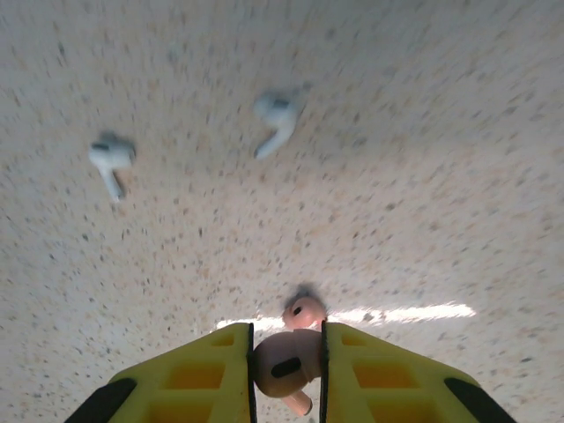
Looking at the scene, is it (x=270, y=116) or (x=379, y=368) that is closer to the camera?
(x=379, y=368)

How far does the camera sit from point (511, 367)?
0.600 feet

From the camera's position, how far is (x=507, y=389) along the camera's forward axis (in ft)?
0.608

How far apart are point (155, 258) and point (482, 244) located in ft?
0.584

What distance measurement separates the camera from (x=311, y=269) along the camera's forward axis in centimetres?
18.9

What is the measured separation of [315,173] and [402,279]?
2.87 inches

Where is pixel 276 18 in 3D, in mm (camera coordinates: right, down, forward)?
(-3, -97, 169)

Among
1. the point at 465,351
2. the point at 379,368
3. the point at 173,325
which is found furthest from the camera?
the point at 173,325

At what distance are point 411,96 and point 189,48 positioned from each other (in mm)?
115

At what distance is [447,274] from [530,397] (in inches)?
3.27

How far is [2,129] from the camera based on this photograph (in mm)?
200

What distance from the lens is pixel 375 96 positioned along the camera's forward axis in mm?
169

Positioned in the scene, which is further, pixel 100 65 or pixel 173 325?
pixel 173 325

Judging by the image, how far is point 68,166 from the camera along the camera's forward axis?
19.8 cm

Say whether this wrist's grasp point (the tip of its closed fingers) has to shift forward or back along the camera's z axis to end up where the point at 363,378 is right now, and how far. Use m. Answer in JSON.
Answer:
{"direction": "back", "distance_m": 0.022}

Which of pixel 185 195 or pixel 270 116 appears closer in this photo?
pixel 270 116

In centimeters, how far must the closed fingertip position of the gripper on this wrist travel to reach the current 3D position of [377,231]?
10.3

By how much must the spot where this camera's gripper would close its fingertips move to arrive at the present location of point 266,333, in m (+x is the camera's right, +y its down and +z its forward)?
(-0.011, 0.034, 0.106)

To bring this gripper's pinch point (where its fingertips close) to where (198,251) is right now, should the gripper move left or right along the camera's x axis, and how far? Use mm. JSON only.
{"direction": "left", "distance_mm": 49}

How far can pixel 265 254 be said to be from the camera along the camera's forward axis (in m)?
0.191

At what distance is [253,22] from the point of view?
171 millimetres

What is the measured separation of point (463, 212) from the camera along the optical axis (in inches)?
6.80

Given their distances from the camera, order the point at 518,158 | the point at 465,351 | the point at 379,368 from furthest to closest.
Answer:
the point at 465,351, the point at 518,158, the point at 379,368

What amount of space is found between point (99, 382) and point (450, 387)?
9.20 inches

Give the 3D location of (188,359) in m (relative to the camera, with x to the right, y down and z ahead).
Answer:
(-0.020, 0.030, 0.071)

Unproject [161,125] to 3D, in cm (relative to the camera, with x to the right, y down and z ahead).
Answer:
(-6.6, -4.8, 18.6)
